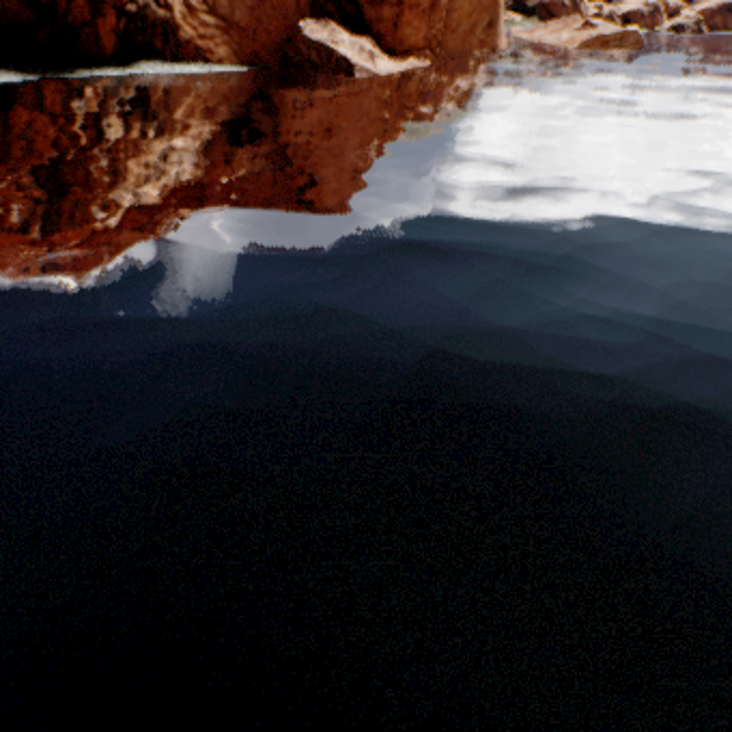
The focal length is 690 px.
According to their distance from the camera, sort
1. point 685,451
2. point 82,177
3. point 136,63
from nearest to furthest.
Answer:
point 685,451, point 82,177, point 136,63

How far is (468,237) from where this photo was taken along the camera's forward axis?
60.7 ft

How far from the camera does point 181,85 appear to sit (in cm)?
3611

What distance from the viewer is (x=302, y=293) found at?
1498 cm

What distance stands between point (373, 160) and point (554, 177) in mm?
6440

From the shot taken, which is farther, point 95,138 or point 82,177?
point 95,138

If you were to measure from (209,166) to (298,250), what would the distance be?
7.93 metres

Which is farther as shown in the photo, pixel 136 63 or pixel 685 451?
pixel 136 63

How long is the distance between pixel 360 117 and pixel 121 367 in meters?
22.8

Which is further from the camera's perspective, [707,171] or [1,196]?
[707,171]

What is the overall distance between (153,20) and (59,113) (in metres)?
14.2

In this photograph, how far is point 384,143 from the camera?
27.2m

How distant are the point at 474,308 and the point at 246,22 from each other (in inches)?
1411

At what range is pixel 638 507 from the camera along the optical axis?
9.74 metres

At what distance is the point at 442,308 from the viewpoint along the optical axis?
580 inches

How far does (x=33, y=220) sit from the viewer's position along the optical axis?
1778 centimetres

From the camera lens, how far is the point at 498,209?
20714 mm

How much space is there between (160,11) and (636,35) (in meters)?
45.3

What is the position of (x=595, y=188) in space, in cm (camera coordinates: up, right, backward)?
(607, 772, -2333)

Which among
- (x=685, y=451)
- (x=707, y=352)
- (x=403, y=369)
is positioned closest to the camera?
(x=685, y=451)

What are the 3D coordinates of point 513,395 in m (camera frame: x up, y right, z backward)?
(-0.47, 2.52, -11.96)

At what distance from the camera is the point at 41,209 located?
1853 centimetres

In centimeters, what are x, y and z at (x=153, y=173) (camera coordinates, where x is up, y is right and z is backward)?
(630, -691, -2198)
